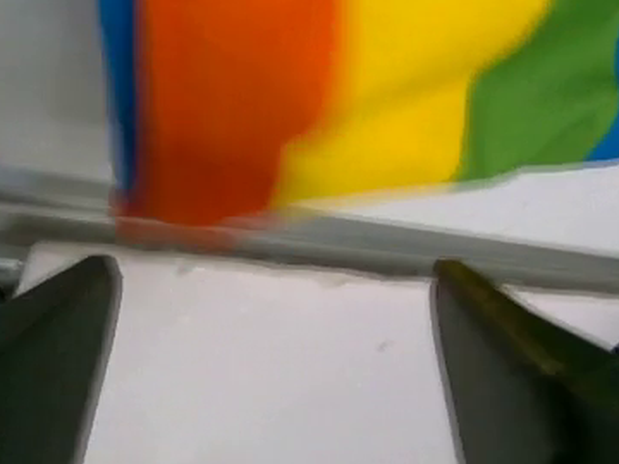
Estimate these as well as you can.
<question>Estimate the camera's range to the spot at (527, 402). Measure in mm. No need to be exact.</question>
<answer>90mm.</answer>
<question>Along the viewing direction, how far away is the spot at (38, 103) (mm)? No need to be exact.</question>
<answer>209mm.</answer>
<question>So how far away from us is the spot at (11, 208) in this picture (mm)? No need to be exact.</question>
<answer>231mm.</answer>
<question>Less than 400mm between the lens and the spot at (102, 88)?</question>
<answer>Yes.</answer>
